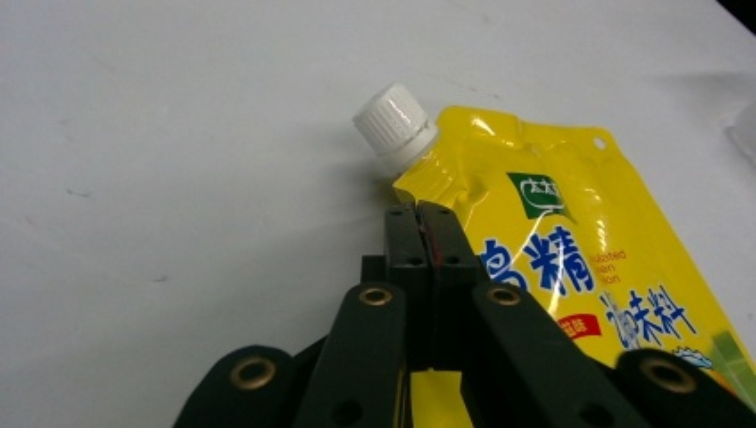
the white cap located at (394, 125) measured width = 17 millimeters
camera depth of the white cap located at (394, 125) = 102 millimeters
